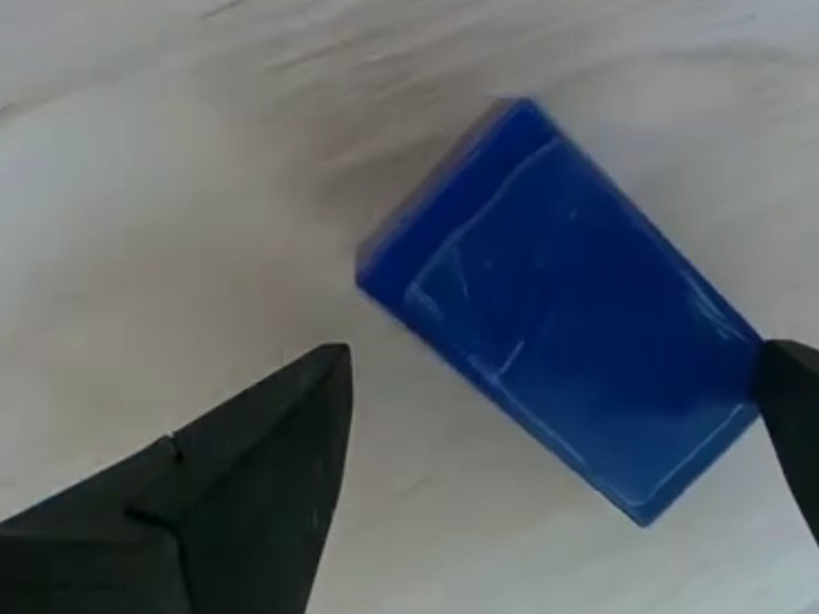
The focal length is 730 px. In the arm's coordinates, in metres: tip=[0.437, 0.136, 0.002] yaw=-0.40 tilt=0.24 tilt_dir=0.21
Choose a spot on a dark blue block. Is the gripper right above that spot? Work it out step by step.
Dark blue block: pixel (559, 331)
Going straight down, the gripper lands at: (552, 366)
Gap right in the picture ≈ -0.002 m
Gap up in the picture ≈ 0.009 m
Picture right, in the arm's axes = (cos(yaw), sin(yaw)) = (cos(-0.40), sin(-0.40)) = (0.921, -0.389)
Picture up, in the arm's axes = (-sin(yaw), cos(yaw)) = (0.389, 0.921)
Move = gap right * picture right + gap up * picture up = -0.002 * (0.921, -0.389) + 0.009 * (0.389, 0.921) = (0.002, 0.009) m
New position = tip + move = (0.437, 0.136) + (0.002, 0.009) = (0.439, 0.145) m
Length of the move = sqrt(0.002^2 + 0.009^2) = 0.009 m
Lined up (within 0.02 m)? 0.009 < 0.02, so yes
